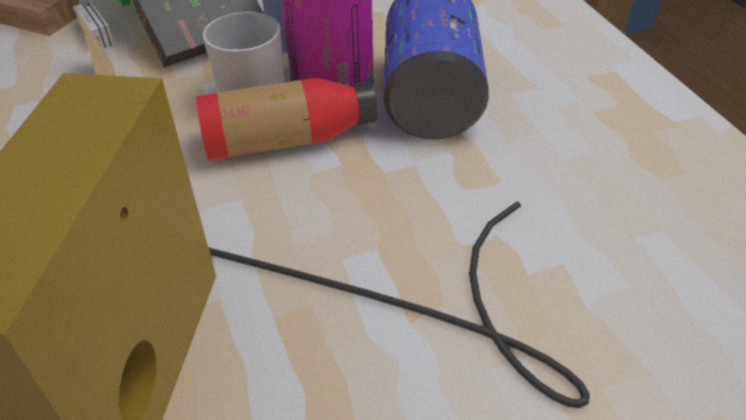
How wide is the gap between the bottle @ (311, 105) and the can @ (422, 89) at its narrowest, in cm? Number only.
0.5
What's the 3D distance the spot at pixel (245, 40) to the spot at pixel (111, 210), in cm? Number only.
28.8
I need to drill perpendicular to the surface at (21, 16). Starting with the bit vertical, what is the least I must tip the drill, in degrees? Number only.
90
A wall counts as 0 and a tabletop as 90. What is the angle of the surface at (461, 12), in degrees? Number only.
58
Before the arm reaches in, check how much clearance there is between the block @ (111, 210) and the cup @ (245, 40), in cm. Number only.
15.1
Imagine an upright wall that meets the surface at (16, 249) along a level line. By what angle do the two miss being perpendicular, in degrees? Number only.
0
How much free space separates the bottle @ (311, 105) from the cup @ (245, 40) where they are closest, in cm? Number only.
0.6
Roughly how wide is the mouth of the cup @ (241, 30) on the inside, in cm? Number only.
5.3
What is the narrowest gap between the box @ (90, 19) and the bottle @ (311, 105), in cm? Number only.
16.7
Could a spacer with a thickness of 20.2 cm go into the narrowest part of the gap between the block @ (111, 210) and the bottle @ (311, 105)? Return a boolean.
false
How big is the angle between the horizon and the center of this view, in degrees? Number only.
44
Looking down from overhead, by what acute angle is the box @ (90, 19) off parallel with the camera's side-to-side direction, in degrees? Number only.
58
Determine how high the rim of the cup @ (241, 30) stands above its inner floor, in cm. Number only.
5.5
